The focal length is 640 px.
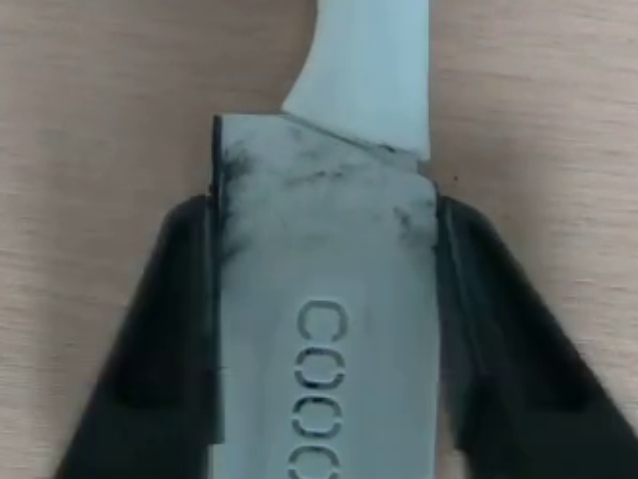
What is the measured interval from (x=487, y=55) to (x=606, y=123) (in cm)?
2.7

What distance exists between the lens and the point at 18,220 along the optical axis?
117 millimetres

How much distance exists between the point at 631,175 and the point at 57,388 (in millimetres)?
120

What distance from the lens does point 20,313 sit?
0.119 meters

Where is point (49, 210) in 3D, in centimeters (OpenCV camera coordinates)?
(-5.2, -0.6, 11.7)

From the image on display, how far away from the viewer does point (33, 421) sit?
0.119 m

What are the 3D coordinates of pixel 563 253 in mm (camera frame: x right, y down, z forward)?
(48, 3, 127)

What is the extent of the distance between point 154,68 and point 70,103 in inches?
0.67

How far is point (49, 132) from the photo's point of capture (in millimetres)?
116

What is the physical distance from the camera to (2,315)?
0.388 ft

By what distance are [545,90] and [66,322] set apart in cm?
10.3

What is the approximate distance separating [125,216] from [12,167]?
0.023 metres

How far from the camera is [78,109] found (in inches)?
4.60

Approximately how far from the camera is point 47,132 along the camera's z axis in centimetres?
11.6

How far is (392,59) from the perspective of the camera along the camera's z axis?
11.8 cm

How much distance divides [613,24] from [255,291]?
0.087 m

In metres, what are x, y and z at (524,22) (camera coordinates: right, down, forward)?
(0.040, -0.042, 0.124)

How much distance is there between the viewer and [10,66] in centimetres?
11.5
